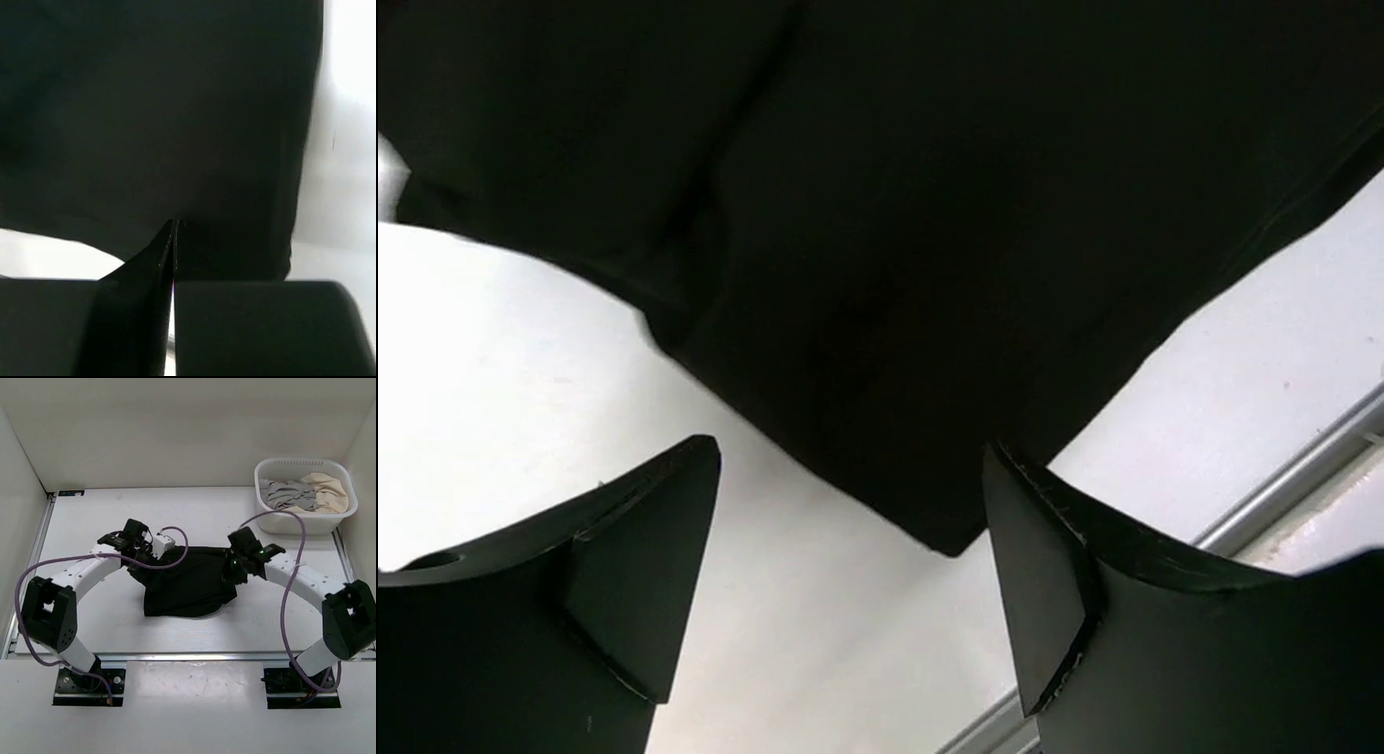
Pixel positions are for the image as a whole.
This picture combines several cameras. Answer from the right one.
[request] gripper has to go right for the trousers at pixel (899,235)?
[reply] yes
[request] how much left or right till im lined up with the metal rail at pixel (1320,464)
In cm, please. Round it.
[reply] 21 cm right
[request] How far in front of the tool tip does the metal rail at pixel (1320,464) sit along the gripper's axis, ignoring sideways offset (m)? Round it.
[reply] approx. 0.07 m
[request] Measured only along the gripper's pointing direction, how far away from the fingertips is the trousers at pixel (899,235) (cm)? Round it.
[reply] approx. 8 cm
